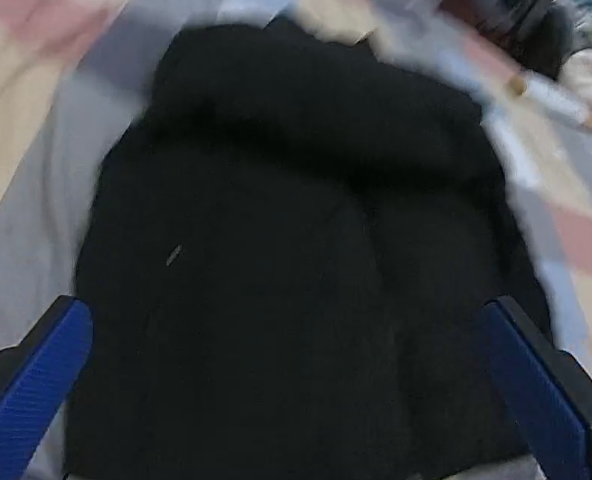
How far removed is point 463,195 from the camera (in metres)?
0.606

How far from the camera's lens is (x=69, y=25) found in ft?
1.734

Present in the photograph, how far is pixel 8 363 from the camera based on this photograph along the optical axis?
0.258 feet

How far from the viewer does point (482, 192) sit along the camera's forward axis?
60.9 centimetres

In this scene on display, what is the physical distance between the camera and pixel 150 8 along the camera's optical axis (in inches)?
24.71

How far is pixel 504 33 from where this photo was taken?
1892 millimetres

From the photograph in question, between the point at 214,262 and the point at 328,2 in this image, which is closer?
the point at 214,262

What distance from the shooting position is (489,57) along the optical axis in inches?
45.31

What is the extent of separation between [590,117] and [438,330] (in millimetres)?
1125

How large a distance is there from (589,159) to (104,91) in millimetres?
1182

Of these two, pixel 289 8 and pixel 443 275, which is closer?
pixel 443 275

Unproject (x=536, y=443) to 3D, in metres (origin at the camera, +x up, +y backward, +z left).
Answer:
(-0.045, -0.081, -0.050)

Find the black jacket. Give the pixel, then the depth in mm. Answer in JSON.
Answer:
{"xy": [289, 273], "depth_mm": 417}

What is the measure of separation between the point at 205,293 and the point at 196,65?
0.254m

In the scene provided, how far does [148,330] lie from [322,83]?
306 millimetres

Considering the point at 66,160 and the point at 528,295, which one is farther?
the point at 528,295

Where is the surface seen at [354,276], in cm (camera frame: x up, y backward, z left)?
(-3.6, -44.2, -5.6)

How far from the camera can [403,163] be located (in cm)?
53.1
